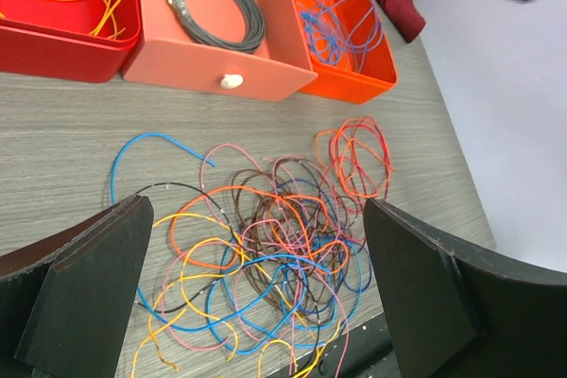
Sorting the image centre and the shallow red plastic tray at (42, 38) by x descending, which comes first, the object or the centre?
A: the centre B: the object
A: the centre
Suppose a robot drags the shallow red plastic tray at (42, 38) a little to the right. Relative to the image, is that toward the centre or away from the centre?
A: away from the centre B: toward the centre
B: toward the centre
